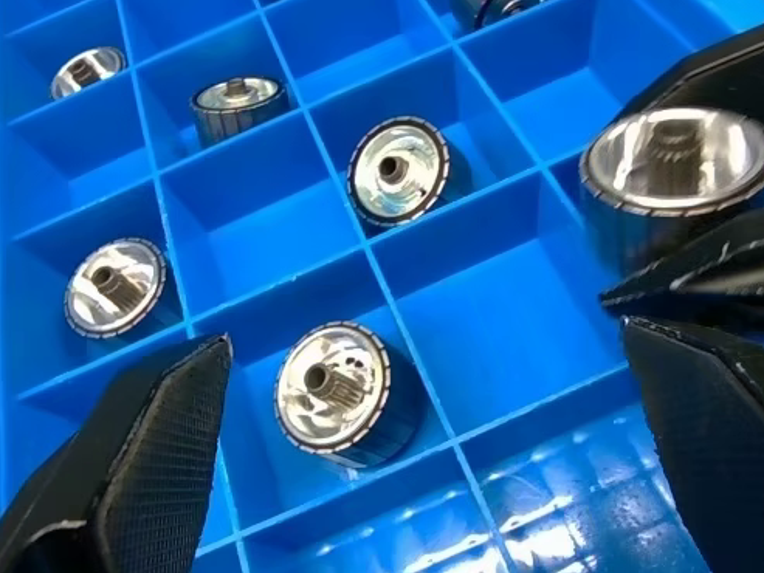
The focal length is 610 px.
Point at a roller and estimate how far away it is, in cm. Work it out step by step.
Location: (681, 164)
Edge pixels: (586, 219), (759, 122)
Apparent span = sqrt((759 - 586)^2 + (219 - 122)^2) = 198 px
Physical span: about 3.9 cm
Distance from the camera = focal length * physical span / apparent span = 610 * 3.9 / 198 = 12.0 cm
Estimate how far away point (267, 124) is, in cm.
19.1
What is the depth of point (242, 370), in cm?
18.6
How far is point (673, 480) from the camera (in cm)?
9.3
